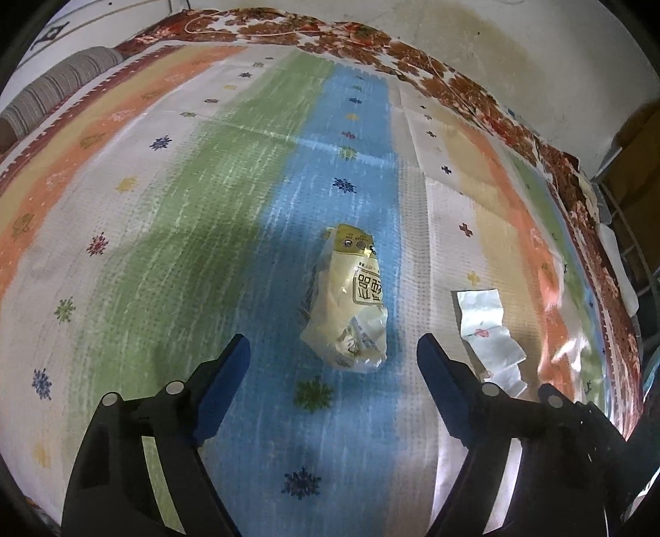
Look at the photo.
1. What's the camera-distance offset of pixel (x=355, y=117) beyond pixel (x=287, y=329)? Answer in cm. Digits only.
15.7
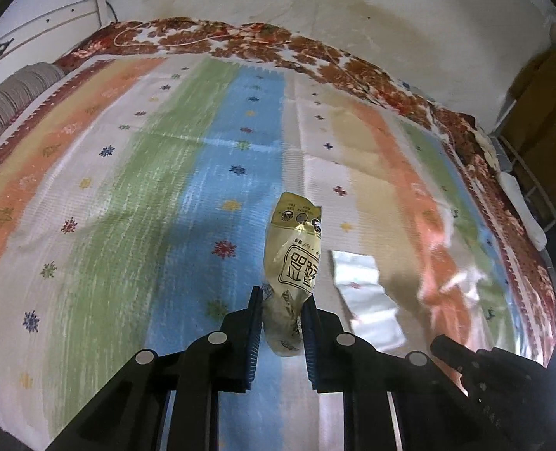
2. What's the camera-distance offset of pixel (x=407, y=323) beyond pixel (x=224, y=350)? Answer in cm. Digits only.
16.2
